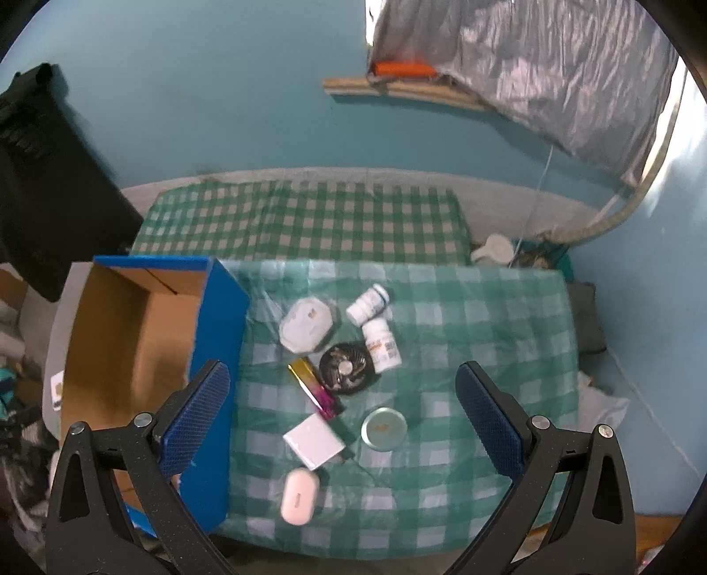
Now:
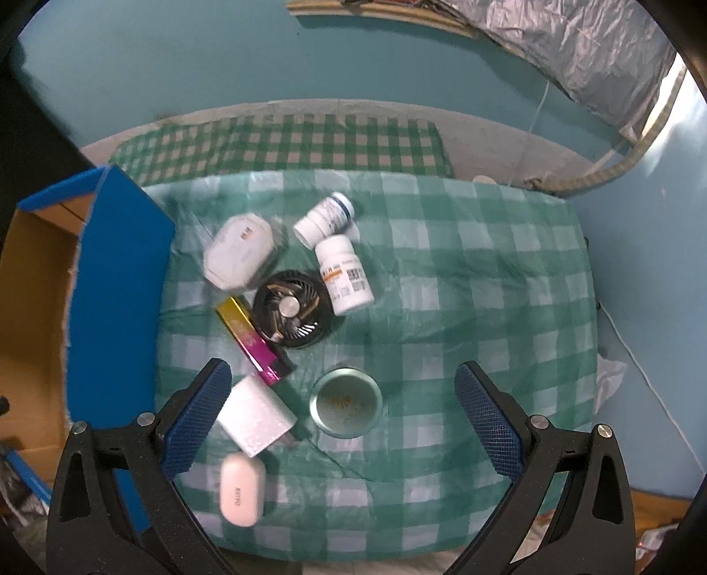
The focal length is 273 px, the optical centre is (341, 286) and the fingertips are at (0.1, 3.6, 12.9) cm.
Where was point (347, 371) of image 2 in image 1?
[384, 409]
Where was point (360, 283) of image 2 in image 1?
[393, 352]
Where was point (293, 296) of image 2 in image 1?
[348, 360]
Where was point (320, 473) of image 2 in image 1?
[359, 483]
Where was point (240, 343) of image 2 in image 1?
[306, 391]
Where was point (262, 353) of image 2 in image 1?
[323, 398]
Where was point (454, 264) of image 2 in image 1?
[460, 334]
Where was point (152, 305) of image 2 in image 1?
[232, 359]
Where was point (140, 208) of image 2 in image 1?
[229, 289]
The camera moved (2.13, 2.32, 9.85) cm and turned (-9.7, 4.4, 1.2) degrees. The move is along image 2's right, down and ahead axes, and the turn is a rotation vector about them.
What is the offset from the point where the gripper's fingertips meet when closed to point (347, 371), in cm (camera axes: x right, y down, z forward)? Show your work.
Same point in image 1: (384, 409)
Lens distortion: too large to triangulate
Depth ≈ 15.2 cm
Right of the camera ≈ 0.3 cm
Down from the camera ≈ 4.9 cm
Offset = (right, down, depth) - fingertips = (0.3, 4.9, 15.2) - (0.1, 3.6, 12.9) = (0.2, 1.3, 2.3) cm
Between the fingers? no
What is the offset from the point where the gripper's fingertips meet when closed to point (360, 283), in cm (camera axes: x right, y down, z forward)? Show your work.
Same point in image 1: (393, 352)
Lens distortion: too large to triangulate
Depth ≈ 20.1 cm
Right of the camera = (x - centre x) · depth / focal length = (360 - 341) · 20.1 / 273 = 1.4 cm
Down from the camera = (y - centre y) · depth / focal length = (283 - 286) · 20.1 / 273 = -0.2 cm
Offset = (right, down, depth) - fingertips = (1.4, -0.2, 20.1) - (0.1, 3.6, 12.9) = (1.3, -3.8, 7.2) cm
Between the fingers? no
